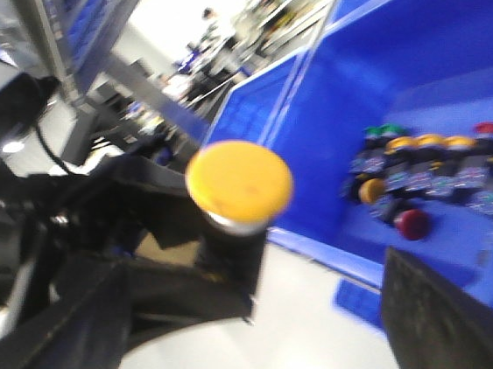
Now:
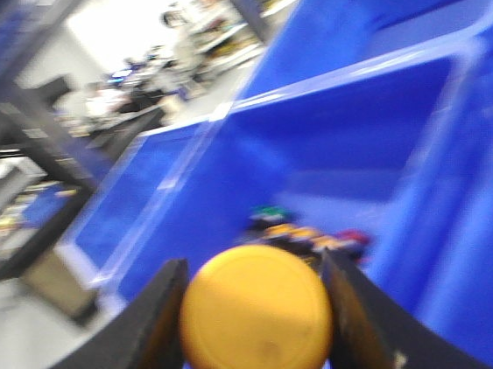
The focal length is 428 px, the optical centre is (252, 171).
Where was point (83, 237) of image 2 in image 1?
hidden
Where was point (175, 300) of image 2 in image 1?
on the gripper
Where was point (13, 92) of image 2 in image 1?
[107, 63]
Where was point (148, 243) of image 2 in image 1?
hidden
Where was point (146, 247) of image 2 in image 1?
hidden
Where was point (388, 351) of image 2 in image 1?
on the gripper
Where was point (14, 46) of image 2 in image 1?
[103, 17]
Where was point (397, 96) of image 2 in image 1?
out of view
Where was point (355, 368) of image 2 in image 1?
on the gripper
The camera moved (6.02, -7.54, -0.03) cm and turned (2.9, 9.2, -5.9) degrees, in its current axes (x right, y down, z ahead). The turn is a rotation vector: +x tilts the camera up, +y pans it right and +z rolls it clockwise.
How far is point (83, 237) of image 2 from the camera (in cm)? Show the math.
Same point in image 1: hidden, so can't triangulate
Depth ~ 105.9 cm
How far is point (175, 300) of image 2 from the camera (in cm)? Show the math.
Same point in image 1: it moves with the camera, so can't triangulate
Depth ~ 9.7 cm
